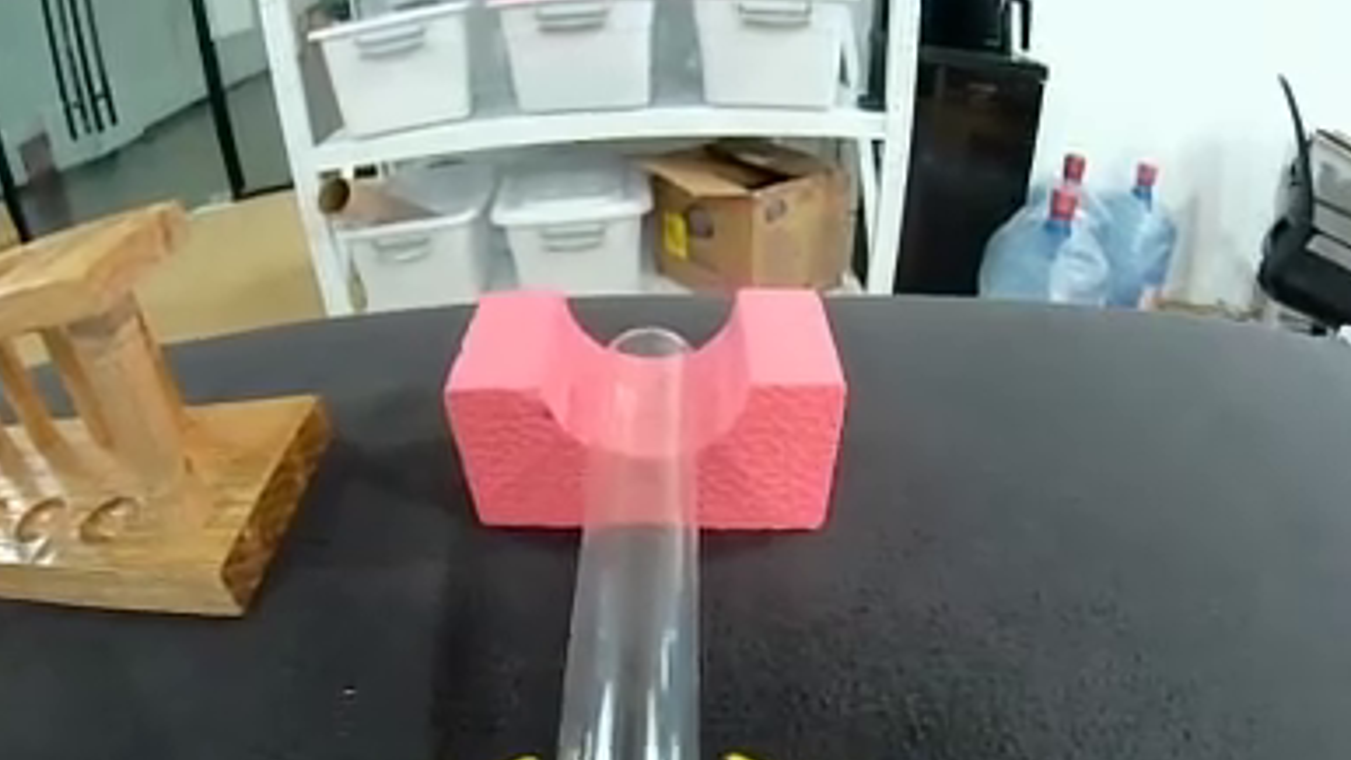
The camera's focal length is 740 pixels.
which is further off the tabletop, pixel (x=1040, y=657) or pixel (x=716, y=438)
Pixel (x=716, y=438)
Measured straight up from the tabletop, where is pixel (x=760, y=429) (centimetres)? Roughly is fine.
~3 cm
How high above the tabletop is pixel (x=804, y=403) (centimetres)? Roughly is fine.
~3 cm
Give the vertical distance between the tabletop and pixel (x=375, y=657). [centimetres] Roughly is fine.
~0 cm
